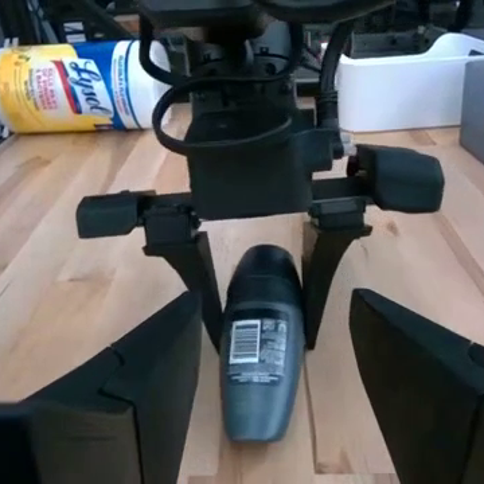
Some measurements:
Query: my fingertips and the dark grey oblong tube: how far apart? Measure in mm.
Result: About 116 mm.
